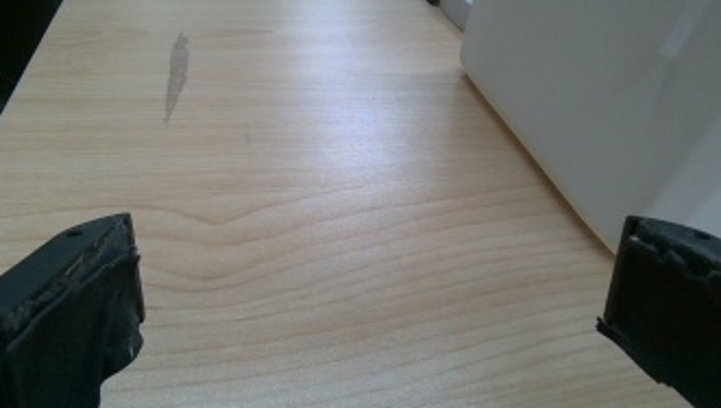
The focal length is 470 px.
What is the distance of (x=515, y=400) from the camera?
12.9 centimetres

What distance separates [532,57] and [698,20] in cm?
7.4

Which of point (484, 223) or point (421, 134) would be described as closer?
point (484, 223)

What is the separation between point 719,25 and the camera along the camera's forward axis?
125mm

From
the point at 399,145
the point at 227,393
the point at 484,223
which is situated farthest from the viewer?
the point at 399,145

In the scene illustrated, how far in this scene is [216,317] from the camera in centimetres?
13.6

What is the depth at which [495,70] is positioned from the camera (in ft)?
0.754

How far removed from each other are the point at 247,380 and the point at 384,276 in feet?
0.182

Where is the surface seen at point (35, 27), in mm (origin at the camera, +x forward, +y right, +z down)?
(1026, -735, -400)

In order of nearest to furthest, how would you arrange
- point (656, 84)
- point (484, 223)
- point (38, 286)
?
point (38, 286)
point (656, 84)
point (484, 223)

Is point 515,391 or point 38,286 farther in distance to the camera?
point 515,391

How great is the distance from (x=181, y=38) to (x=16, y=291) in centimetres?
24.3

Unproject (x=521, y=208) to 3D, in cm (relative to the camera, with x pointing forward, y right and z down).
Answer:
(19.0, 6.2, 0.2)

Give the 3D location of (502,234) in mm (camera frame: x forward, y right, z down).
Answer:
(178, 52, 11)

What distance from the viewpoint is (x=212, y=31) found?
0.279m

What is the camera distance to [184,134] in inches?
7.89

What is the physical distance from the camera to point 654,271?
0.080 m

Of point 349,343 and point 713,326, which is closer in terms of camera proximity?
point 713,326

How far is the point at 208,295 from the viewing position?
0.462 ft

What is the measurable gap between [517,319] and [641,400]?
38mm

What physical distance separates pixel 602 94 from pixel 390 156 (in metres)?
0.081

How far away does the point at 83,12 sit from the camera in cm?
28.3
